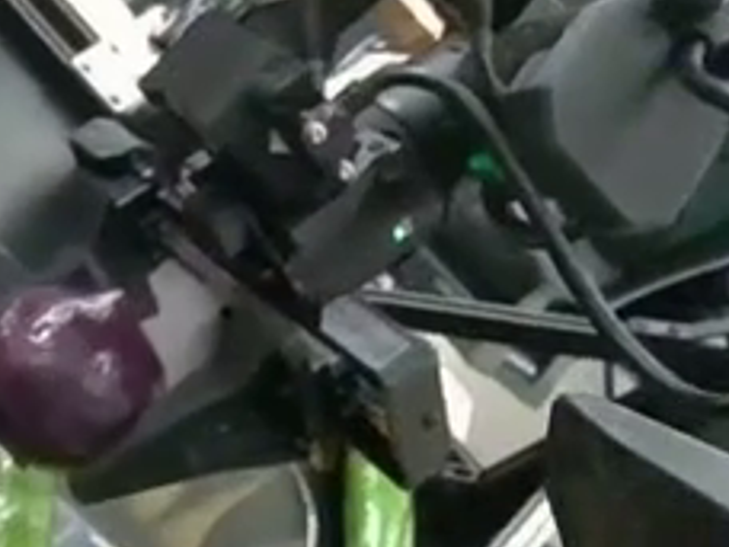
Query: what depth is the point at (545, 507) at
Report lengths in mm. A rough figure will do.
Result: 761 mm
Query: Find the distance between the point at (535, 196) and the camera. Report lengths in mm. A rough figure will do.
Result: 319 mm
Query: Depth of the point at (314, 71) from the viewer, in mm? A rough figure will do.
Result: 297 mm
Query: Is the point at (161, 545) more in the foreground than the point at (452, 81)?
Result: nope
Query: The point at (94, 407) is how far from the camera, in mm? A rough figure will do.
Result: 293 mm
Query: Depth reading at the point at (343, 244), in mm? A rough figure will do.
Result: 329 mm
